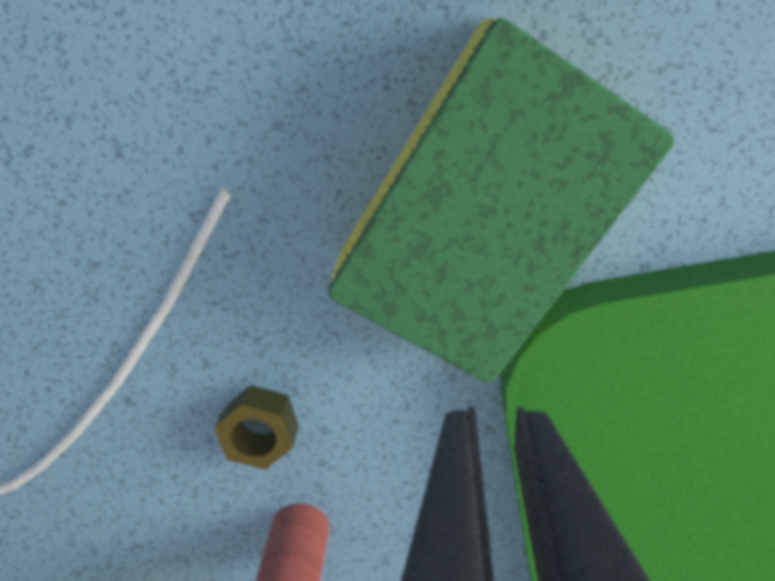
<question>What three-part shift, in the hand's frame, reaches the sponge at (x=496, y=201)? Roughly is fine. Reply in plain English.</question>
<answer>Shift 1 centimetre to the right, 1 centimetre up and 9 centimetres forward.</answer>
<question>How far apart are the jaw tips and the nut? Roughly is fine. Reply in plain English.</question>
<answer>That's about 17 centimetres.</answer>
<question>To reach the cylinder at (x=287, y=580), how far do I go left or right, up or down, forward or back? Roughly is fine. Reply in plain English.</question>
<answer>6 centimetres to the left, 13 centimetres down and 8 centimetres forward in the gripper frame.</answer>
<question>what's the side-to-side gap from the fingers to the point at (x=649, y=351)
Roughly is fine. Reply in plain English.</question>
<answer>Should be 7 centimetres to the right.</answer>
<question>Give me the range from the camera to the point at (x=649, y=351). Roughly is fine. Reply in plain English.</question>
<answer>I'd say 23 centimetres.</answer>
